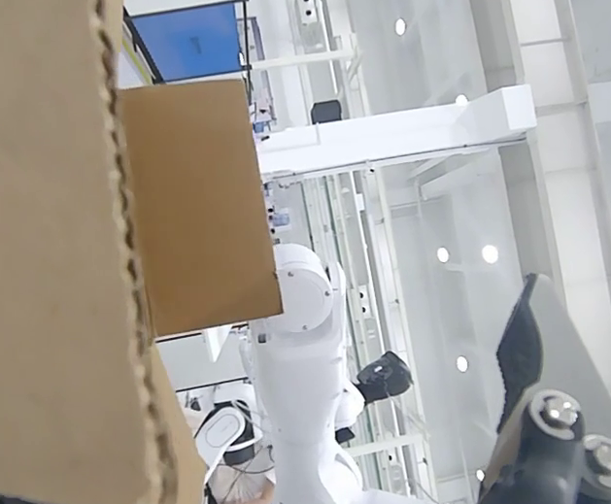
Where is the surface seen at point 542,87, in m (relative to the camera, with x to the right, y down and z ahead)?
(2.452, -1.702, 4.811)

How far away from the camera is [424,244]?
6.944m

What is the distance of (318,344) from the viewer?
476 millimetres

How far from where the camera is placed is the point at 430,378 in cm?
689.9

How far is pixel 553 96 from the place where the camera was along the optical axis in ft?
15.831

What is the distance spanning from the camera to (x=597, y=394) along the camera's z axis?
0.283ft

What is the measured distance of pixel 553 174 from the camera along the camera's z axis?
489.0 cm

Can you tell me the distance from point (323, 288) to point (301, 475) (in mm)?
207

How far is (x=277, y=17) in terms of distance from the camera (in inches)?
244.06

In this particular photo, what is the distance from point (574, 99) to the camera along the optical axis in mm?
4844

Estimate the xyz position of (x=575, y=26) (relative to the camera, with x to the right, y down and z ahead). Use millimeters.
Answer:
(2762, -2313, 4709)

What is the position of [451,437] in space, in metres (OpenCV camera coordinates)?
(2.144, 2.739, 6.827)

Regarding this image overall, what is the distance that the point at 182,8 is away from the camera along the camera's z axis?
12.435 feet
